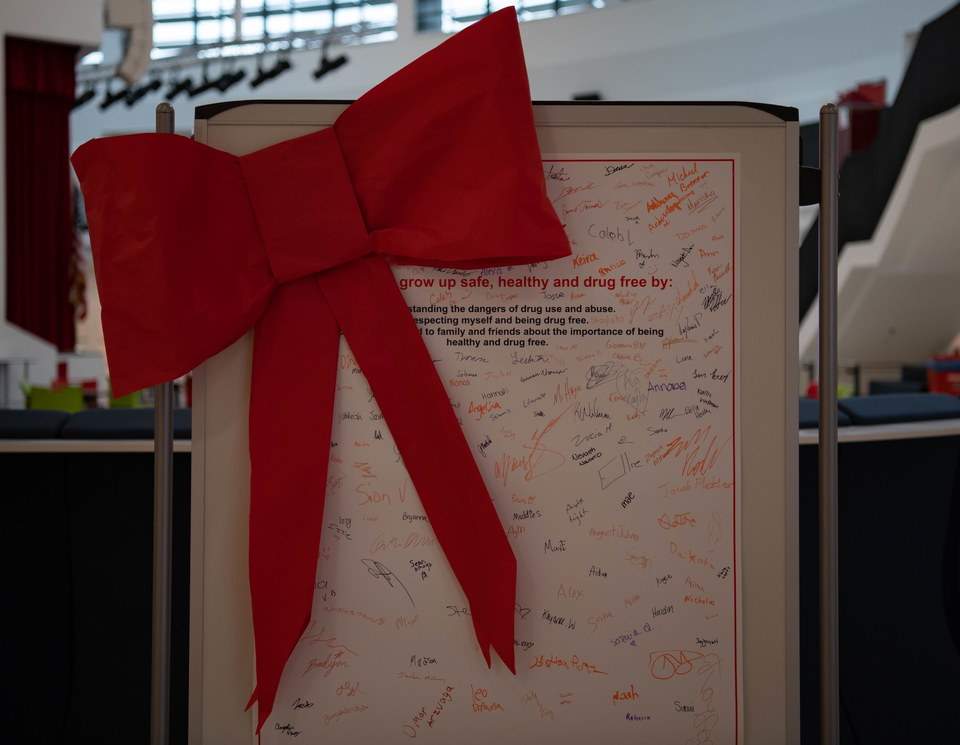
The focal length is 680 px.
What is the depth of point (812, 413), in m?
2.254
